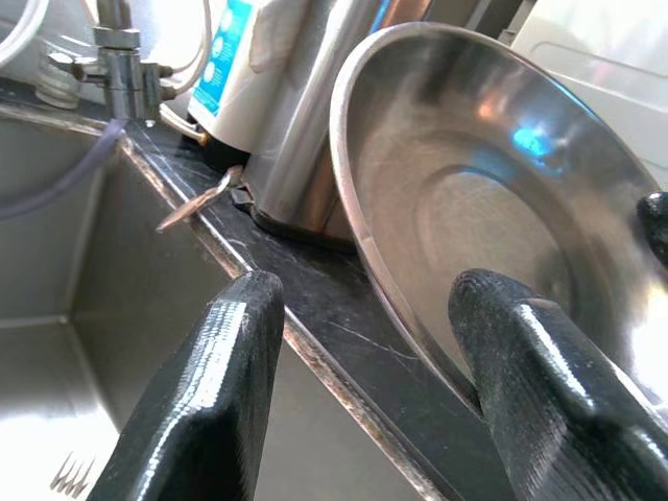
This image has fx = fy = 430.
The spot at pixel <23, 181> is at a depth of 37 centimetres.
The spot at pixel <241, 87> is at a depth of 37 centimetres.
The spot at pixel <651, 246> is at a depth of 20 centimetres.
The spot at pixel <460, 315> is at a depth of 10 centimetres.
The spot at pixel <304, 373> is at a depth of 23 centimetres.
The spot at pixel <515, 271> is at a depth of 18 centimetres.
